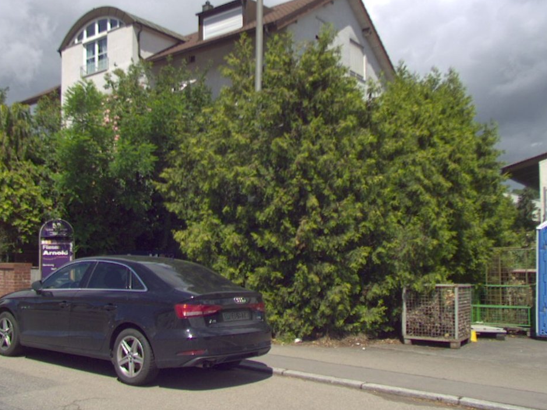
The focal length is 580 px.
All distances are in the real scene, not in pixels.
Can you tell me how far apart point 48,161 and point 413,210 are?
409 inches

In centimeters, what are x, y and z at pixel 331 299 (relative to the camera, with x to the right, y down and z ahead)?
(86, 138, 896)

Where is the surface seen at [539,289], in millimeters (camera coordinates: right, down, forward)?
(5774, 1832, 13635)

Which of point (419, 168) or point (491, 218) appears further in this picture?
point (491, 218)

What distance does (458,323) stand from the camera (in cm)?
939

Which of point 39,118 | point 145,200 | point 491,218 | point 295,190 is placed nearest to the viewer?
point 295,190

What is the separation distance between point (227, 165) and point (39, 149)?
29.4 feet

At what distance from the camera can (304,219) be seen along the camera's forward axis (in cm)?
924

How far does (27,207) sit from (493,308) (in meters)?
11.9

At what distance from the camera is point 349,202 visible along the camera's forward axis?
999cm

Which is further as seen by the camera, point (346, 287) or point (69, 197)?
point (69, 197)

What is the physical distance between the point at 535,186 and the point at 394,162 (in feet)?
42.3

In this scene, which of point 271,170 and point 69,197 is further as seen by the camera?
point 69,197

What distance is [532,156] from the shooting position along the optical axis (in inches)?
684

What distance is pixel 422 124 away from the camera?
1305cm

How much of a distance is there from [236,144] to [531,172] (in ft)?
39.9

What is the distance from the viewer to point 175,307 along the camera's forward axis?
234 inches

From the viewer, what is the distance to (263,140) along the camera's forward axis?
31.1 ft

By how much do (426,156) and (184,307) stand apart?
6866 mm

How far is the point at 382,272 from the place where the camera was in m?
10.4

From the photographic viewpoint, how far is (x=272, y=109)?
9.17 metres

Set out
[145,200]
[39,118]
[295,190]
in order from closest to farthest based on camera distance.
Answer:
[295,190] < [39,118] < [145,200]

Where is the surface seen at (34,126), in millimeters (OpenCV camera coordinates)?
(-7495, -2406, 17536)
